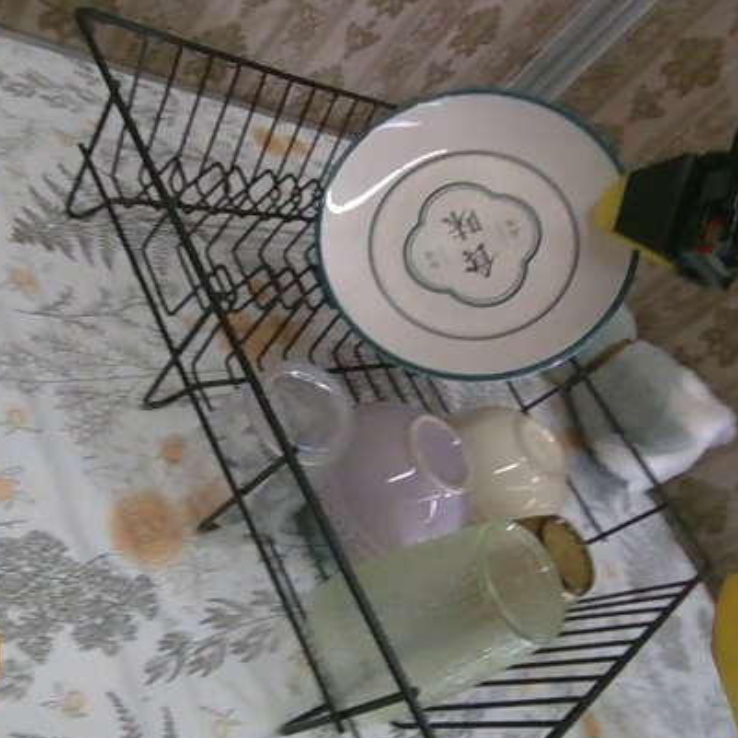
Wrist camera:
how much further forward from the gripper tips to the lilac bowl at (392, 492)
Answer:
about 25.6 centimeters
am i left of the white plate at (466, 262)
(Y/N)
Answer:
Y
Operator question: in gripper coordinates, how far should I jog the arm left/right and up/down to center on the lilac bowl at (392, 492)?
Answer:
2.9 centimeters right; 17.1 centimeters down
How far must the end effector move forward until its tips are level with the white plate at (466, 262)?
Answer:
about 37.2 centimeters
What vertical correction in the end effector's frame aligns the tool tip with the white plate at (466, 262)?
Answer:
7.6 centimeters down
